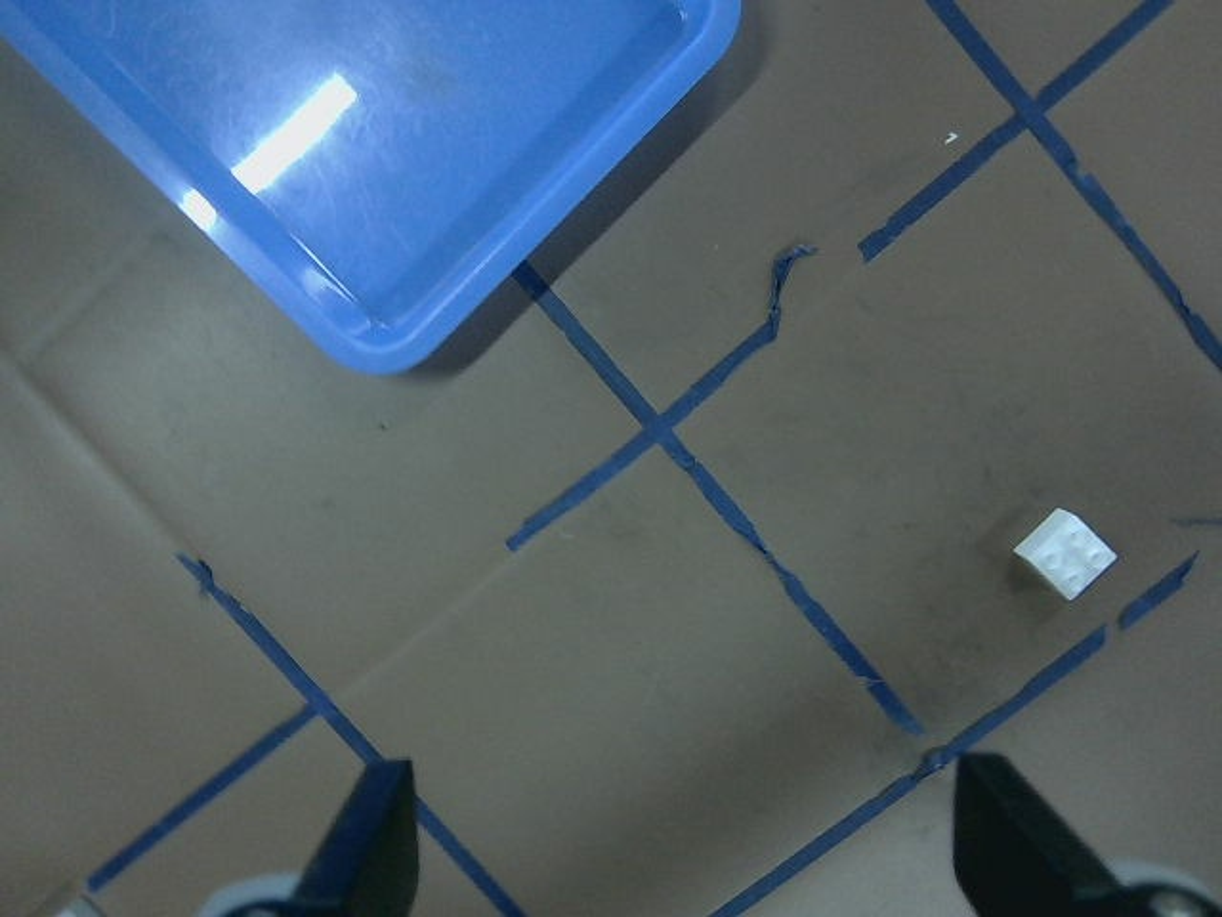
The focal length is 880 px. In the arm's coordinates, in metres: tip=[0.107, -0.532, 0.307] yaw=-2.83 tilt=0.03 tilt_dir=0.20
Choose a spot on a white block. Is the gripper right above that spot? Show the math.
White block: pixel (1062, 549)
Spot straight below the gripper: (659, 516)
Error right in the image ≈ 0.201 m
Error up in the image ≈ -0.015 m
Image right, in the arm's axes = (cos(yaw), sin(yaw)) = (cos(-2.83), sin(-2.83)) = (-0.952, -0.307)
Image up, in the arm's axes = (-sin(yaw), cos(yaw)) = (0.307, -0.952)
Move = error right × image right + error up × image up = 0.201 × (-0.952, -0.307) + (-0.015) × (0.307, -0.952) = (-0.196, -0.047) m
Goal = tip + move = (0.107, -0.532) + (-0.196, -0.047) = (-0.089, -0.579) m
Length of the move = √((-0.196)² + (-0.047)²) = 0.202 m
Lined up (within 0.02 m)? 0.202 ≥ 0.02, so no
